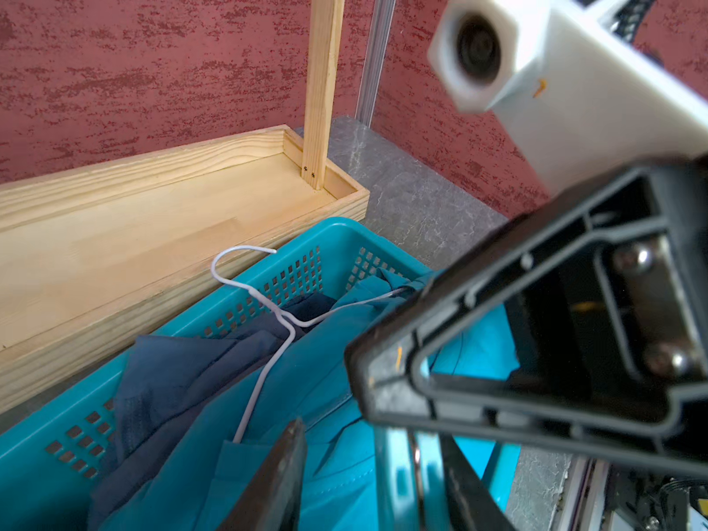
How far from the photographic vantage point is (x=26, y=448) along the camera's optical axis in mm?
178

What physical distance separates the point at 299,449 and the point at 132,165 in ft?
1.624

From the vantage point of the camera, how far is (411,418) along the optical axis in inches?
2.53

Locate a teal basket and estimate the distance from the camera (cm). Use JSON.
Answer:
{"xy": [33, 460], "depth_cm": 18.3}

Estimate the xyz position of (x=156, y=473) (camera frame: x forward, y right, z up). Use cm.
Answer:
(18.2, -11.7, -11.6)

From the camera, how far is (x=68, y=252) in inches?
14.61

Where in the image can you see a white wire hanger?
[250, 408]

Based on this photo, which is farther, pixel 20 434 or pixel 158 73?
pixel 158 73

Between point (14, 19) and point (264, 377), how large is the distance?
46.7cm

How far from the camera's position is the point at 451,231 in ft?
1.838

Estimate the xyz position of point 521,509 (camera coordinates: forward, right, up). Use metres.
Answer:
(0.291, 0.167, -0.227)

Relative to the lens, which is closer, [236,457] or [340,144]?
[236,457]

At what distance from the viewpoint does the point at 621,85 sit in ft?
0.251

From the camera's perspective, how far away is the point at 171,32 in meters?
0.434

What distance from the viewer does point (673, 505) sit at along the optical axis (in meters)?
0.306

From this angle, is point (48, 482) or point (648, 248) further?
point (48, 482)

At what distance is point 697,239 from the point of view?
0.058 m

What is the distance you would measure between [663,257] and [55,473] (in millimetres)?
312

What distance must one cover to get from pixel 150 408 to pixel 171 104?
462mm
